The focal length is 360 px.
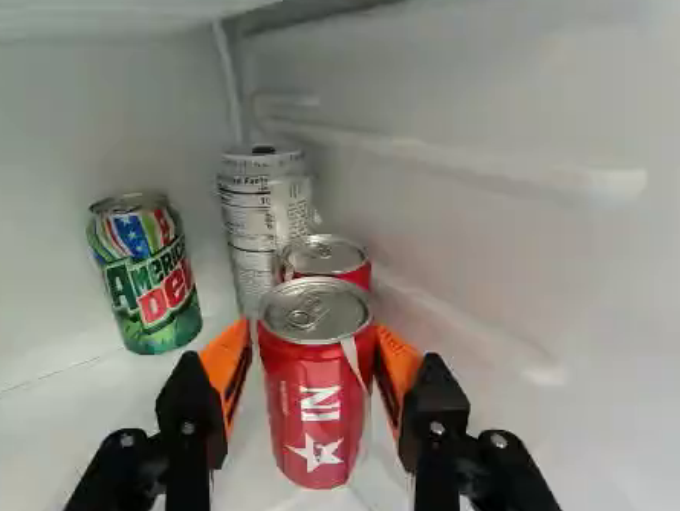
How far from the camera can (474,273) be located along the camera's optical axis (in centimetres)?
18.5

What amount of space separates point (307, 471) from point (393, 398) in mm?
69

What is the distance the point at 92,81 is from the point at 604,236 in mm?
314

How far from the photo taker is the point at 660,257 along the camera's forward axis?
0.13 meters

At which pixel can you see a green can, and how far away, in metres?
(144, 274), 0.244 metres

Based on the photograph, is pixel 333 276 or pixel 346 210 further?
pixel 346 210

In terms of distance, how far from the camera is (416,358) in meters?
0.16

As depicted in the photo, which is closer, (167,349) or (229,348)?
(229,348)

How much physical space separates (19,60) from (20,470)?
0.867 feet

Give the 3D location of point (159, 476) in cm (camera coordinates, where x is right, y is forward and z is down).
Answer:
(-5.7, 10.7, 7.0)

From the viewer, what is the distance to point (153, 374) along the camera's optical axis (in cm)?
28.3

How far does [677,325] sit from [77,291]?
35.3 cm

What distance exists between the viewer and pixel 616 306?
0.14m

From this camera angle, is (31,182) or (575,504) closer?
(575,504)

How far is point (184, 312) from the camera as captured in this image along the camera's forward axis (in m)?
0.28

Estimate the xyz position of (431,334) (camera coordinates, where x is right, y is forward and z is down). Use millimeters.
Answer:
(53, 217, 47)

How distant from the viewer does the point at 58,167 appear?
0.25 meters

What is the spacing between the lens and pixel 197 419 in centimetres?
11.9

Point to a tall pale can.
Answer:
(266, 221)

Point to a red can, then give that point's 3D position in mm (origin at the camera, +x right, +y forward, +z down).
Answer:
(317, 397), at (-11, 165, 65)
